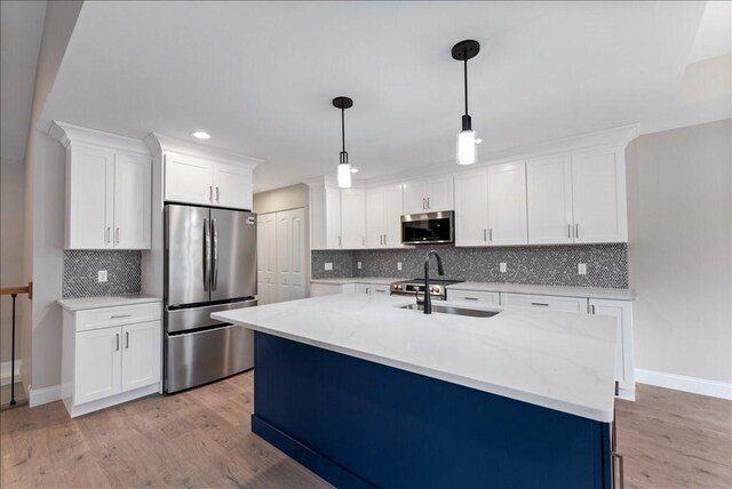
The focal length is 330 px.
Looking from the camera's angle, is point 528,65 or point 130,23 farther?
point 528,65

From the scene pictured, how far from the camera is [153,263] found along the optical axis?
10.7 feet

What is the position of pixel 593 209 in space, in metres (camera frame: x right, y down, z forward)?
(2.17, -0.33, 3.20)

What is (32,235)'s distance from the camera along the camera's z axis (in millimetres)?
2922

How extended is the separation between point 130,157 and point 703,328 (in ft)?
17.9

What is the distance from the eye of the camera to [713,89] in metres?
2.58

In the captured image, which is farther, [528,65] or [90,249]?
[90,249]

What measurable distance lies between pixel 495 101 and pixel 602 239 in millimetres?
1769

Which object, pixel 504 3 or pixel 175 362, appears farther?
pixel 175 362

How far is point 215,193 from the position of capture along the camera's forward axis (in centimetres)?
355

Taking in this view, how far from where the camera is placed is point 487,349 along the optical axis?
135 cm

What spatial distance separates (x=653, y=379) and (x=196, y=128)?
4794 millimetres

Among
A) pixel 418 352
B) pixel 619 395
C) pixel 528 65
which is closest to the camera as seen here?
pixel 418 352

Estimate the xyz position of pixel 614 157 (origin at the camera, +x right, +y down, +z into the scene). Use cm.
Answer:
(230, -81, 310)

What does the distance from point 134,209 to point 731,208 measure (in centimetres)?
532

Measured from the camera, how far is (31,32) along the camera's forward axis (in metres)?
2.45

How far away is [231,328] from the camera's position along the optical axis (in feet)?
11.6

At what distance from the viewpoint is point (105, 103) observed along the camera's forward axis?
2400 mm

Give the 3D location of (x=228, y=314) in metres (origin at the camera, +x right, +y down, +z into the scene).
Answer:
(-0.86, 0.44, 2.08)

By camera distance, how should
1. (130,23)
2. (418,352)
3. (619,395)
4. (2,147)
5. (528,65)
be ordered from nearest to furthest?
(418,352), (130,23), (528,65), (619,395), (2,147)

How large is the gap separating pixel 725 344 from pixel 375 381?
3266mm

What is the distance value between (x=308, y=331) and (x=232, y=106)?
181 centimetres

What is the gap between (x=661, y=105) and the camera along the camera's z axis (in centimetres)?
258
